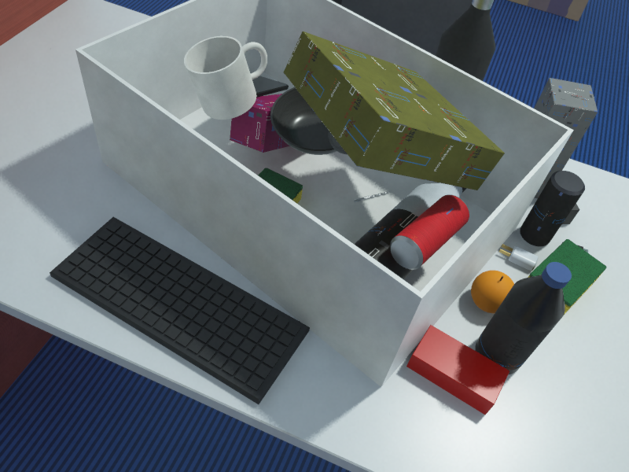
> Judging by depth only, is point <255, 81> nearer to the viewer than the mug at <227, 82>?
No
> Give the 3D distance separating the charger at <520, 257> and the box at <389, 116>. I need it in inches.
15.8
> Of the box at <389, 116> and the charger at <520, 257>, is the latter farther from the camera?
Yes
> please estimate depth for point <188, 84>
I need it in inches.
40.9
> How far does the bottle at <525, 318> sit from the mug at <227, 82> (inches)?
20.6
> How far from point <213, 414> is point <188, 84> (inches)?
39.1
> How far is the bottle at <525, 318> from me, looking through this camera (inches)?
27.9
